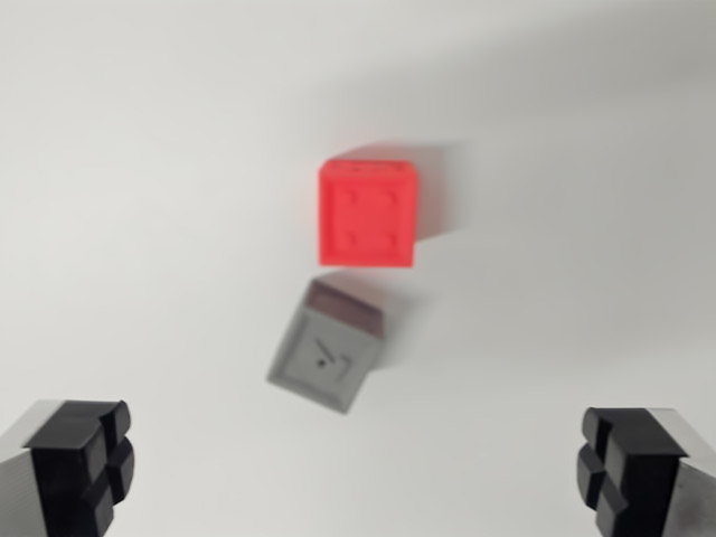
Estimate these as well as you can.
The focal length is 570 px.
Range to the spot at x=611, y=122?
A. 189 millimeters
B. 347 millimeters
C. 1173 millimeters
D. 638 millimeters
B.

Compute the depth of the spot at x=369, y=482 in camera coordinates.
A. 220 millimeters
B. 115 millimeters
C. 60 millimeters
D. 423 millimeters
D.

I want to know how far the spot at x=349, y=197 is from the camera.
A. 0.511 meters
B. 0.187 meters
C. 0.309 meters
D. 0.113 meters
C.

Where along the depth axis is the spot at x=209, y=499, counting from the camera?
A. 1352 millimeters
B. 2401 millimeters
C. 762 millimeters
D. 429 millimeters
D.

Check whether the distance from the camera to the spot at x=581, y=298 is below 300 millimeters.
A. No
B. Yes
A.

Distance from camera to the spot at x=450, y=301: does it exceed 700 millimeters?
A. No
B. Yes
A.

